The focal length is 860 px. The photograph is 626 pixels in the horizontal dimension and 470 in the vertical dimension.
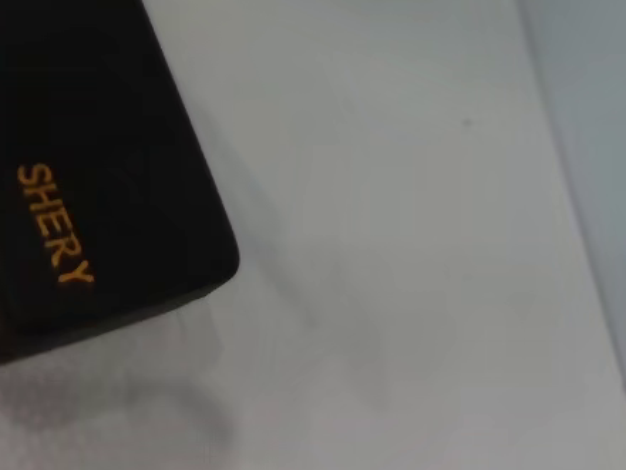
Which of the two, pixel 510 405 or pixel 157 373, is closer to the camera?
pixel 157 373

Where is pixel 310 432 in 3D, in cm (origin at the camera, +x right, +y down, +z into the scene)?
(-0.1, 6.3, 28.0)

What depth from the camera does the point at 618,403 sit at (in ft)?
1.385

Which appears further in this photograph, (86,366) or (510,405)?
(510,405)

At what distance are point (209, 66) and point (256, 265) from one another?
72 millimetres

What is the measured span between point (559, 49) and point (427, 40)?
73mm

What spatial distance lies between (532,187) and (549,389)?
0.104m

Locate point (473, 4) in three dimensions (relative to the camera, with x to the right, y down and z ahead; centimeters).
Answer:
(8.3, -12.0, 44.3)

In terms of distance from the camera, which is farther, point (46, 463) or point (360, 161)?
point (360, 161)

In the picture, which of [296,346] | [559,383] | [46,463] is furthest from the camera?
[559,383]

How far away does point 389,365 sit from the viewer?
0.317 m

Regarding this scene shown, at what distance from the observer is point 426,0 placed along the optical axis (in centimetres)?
41.5

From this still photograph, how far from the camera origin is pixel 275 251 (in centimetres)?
29.4

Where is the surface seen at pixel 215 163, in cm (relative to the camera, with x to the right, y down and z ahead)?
(-3.2, -2.4, 28.8)

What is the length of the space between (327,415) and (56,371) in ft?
0.312

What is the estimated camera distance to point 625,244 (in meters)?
0.409

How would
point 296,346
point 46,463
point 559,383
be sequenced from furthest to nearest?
point 559,383, point 296,346, point 46,463

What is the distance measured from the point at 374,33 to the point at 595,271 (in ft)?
0.543

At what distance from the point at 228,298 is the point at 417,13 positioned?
0.649 ft

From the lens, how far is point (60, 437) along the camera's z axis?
0.224 metres

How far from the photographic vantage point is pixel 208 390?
0.848 feet

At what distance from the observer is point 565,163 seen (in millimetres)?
432

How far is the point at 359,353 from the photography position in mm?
308
